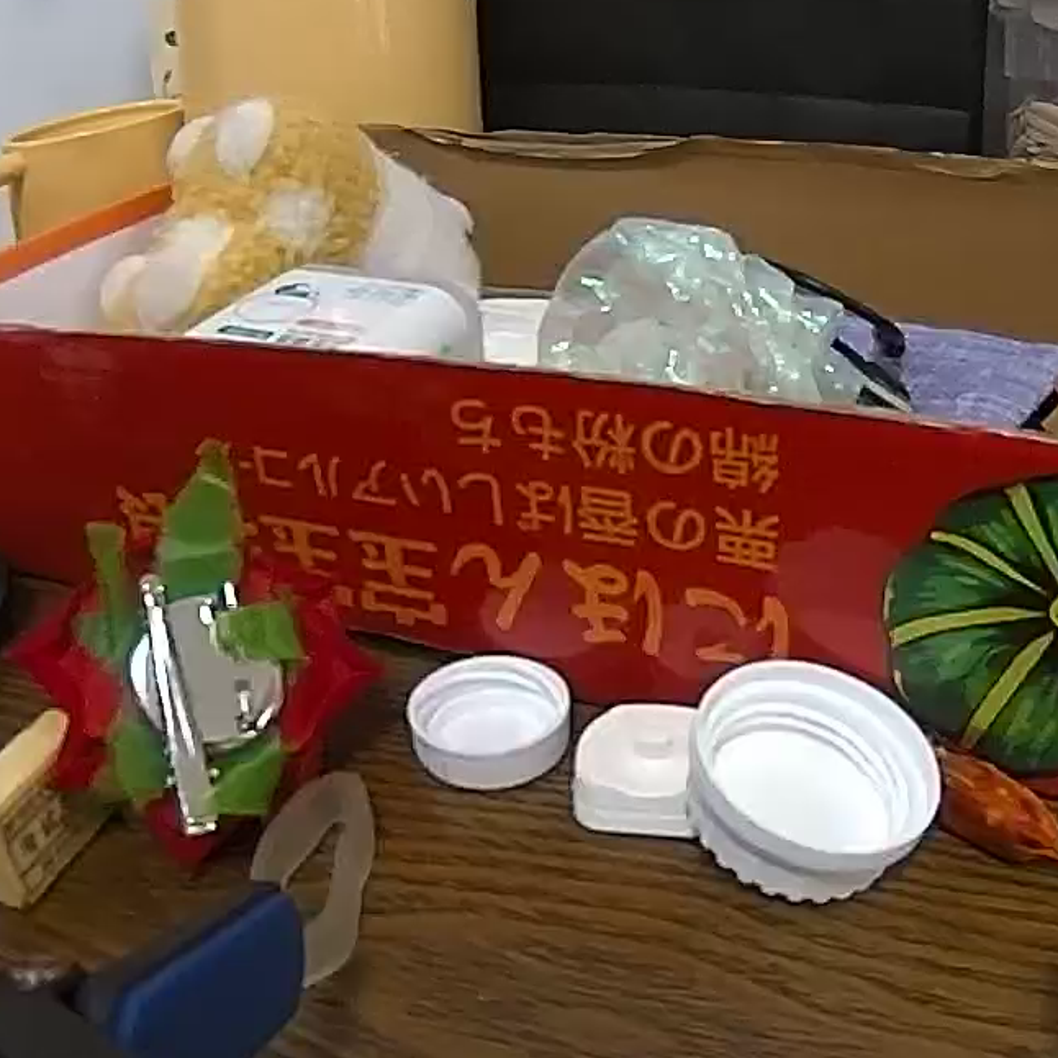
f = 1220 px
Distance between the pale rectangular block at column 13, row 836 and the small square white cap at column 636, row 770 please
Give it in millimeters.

It comes to 109 mm.

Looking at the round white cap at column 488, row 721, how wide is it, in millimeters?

Approximately 30 mm.

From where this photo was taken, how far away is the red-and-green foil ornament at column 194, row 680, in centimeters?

The camera is 19.3 cm from the red-and-green foil ornament at column 194, row 680.

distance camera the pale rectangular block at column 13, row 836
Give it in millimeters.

Around 180 mm.

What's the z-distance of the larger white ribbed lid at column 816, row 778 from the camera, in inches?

Its depth is about 7.5 in.

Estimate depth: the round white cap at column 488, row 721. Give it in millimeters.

Its depth is about 218 mm.

